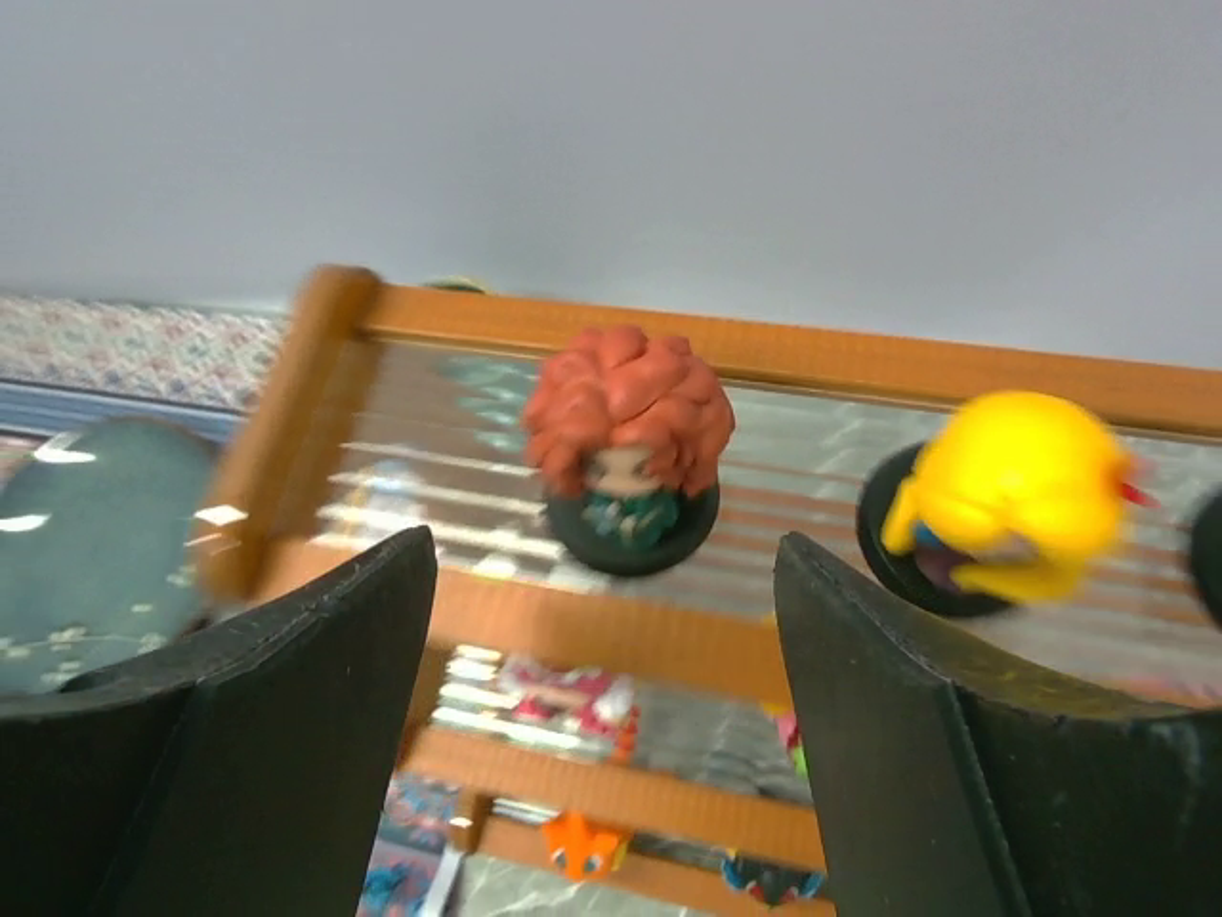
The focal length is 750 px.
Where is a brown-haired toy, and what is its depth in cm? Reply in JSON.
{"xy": [631, 415], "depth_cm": 15.2}
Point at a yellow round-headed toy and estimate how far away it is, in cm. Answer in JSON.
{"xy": [1012, 501], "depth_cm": 13.1}
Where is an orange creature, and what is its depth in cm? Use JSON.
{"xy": [587, 851], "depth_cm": 35.6}
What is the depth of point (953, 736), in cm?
6.5
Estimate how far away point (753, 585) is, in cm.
18.7
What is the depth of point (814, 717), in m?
0.116
